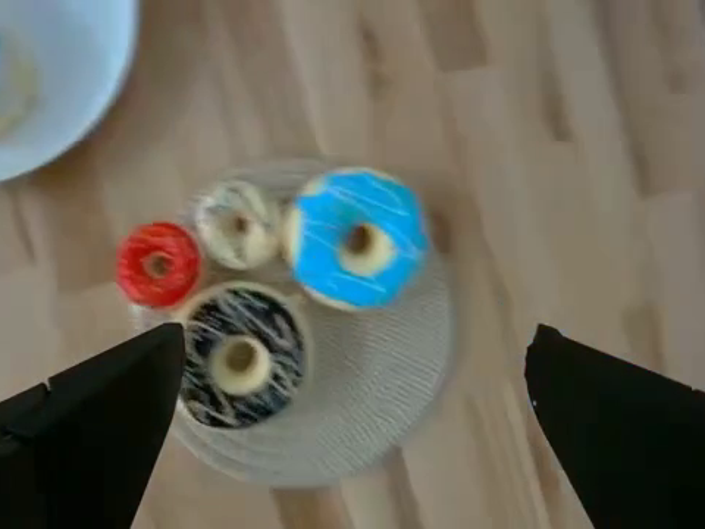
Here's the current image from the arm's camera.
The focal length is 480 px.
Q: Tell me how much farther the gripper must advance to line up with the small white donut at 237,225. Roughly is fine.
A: 16 cm
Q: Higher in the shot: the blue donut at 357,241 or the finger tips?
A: the blue donut at 357,241
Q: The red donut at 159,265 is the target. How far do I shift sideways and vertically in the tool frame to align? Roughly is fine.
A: left: 10 cm, then down: 3 cm
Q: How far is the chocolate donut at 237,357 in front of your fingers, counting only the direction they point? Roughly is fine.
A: 13 cm
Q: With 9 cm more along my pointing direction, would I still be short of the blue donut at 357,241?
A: yes
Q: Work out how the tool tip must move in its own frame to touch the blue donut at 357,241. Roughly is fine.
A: right: 1 cm, then down: 2 cm, then forward: 16 cm
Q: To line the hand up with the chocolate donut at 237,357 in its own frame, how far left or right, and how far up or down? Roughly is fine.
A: left: 5 cm, then down: 8 cm
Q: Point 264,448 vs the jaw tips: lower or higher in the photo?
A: lower
